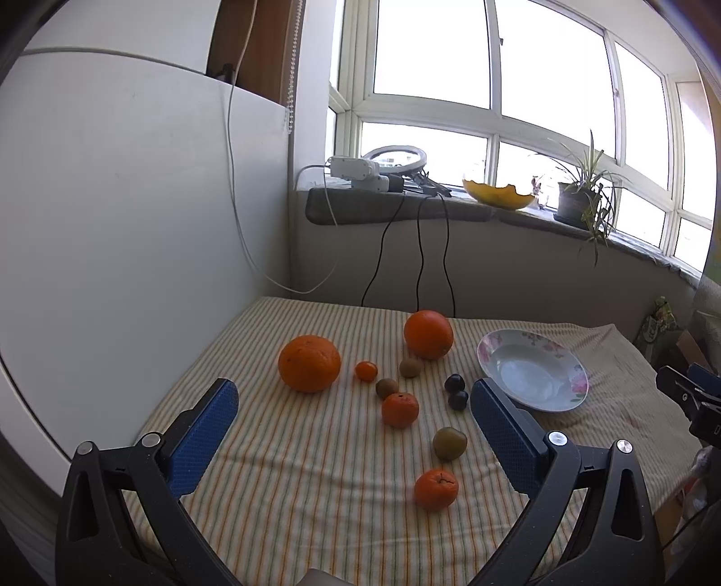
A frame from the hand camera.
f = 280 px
I need the depth offset of the point at (510, 322) relative to the point at (400, 347), please. Report lengths in m. Leave out the unit. -> 0.073
dist the point at (589, 235) to the point at (485, 200) (m)? Leave out the unit. -> 0.305
What distance is there between the point at (178, 433) and the point at (510, 322) (m)? Leave out the unit. -> 0.524
depth check: the point at (207, 360) beyond the point at (589, 235)? (Y/N) -> N
